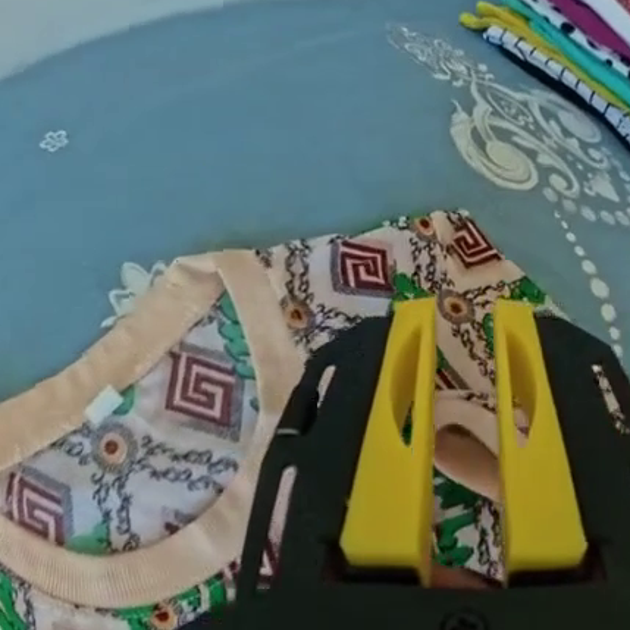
Pixel (176, 47) — depth in cm? 42.4 cm
Pixel (608, 290) — depth in cm? 34.3 cm
Pixel (156, 627) — depth in cm? 20.2 cm
Pixel (375, 182) — depth in cm? 37.1 cm
Pixel (457, 551) — depth in cm? 23.1 cm
Pixel (536, 260) — depth in cm? 35.1 cm
For this image, determine the depth of pixel (250, 105). I need it in cm. 39.6 cm
